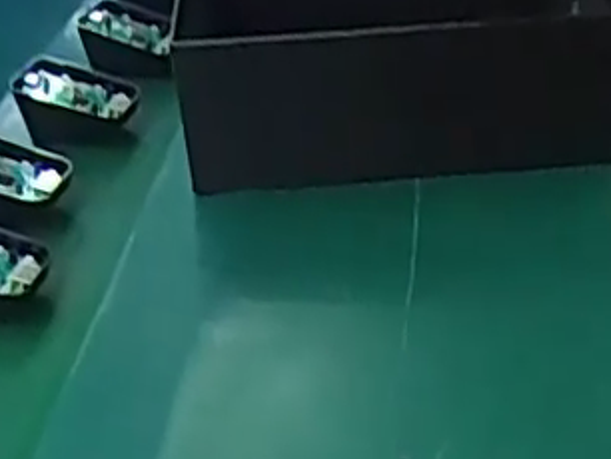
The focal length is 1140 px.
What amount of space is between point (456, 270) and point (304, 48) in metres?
0.13

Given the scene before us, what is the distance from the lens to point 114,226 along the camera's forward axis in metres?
0.60

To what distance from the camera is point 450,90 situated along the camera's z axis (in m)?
0.60

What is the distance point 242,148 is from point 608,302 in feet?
0.82

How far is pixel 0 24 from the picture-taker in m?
0.84

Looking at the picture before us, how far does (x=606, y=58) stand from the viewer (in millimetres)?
578

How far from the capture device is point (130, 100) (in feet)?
2.20

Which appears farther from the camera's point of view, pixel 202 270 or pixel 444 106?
pixel 444 106

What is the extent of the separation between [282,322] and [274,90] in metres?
0.15

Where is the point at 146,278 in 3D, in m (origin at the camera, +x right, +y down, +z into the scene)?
(-0.076, 0.024, 0.552)

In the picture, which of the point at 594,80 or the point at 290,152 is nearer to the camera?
the point at 594,80

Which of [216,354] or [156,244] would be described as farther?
[156,244]

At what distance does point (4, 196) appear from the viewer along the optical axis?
1.941 feet

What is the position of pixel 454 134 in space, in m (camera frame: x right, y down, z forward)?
(0.082, -0.052, 0.626)

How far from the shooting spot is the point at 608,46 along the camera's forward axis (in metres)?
0.57

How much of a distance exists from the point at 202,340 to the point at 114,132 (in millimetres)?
204

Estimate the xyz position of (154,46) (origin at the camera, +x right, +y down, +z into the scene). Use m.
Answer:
(-0.093, -0.113, 0.725)

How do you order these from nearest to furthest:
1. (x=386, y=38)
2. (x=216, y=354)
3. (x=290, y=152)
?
(x=216, y=354)
(x=386, y=38)
(x=290, y=152)

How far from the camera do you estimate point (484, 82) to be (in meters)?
0.59

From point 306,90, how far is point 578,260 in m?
0.17

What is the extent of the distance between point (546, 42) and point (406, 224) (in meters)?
0.12

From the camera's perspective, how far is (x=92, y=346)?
517mm

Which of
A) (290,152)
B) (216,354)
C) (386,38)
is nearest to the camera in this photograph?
(216,354)
